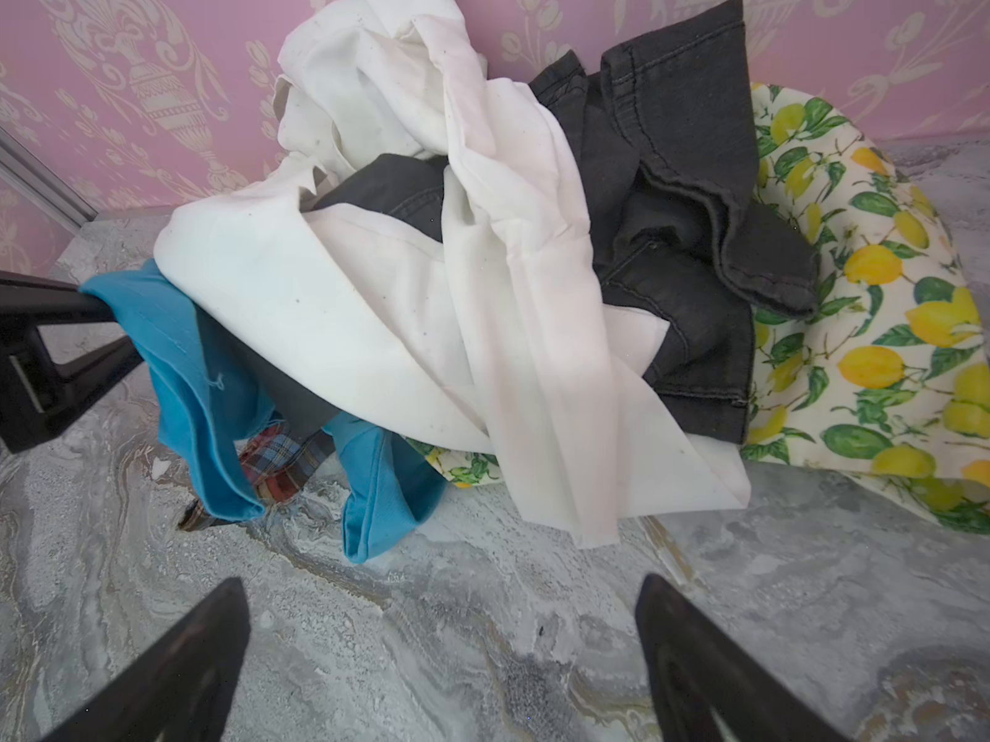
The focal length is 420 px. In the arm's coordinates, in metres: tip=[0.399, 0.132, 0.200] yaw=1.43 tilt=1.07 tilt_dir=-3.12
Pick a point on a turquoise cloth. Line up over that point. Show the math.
Turquoise cloth: pixel (192, 366)
Where the gripper would land: (519, 631)
Error right in the picture ≈ -0.121 m
Error up in the picture ≈ 0.093 m
Picture right, in the arm's axes = (cos(yaw), sin(yaw)) = (cos(1.43), sin(1.43)) = (0.140, 0.990)
Picture up, in the arm's axes = (-sin(yaw), cos(yaw)) = (-0.990, 0.140)
Move = error right × picture right + error up × picture up = -0.121 × (0.140, 0.990) + 0.093 × (-0.990, 0.140) = (-0.109, -0.107) m
Goal = tip + move = (0.399, 0.132) + (-0.109, -0.107) = (0.290, 0.025) m
Distance to move = √((-0.109)² + (-0.107)²) = 0.153 m
Lined up already (within 0.02 m)? 0.153 ≥ 0.02, so no
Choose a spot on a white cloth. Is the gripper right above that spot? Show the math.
White cloth: pixel (388, 301)
Where the gripper would land: (519, 631)
Error right in the picture ≈ -0.038 m
Error up in the picture ≈ 0.133 m
Picture right, in the arm's axes = (cos(yaw), sin(yaw)) = (cos(1.43), sin(1.43)) = (0.140, 0.990)
Picture up, in the arm's axes = (-sin(yaw), cos(yaw)) = (-0.990, 0.140)
Move = error right × picture right + error up × picture up = -0.038 × (0.140, 0.990) + 0.133 × (-0.990, 0.140) = (-0.137, -0.019) m
Goal = tip + move = (0.399, 0.132) + (-0.137, -0.019) = (0.262, 0.113) m
Distance to move = √((-0.137)² + (-0.019)²) = 0.138 m
Lined up (within 0.02 m)? 0.138 ≥ 0.02, so no
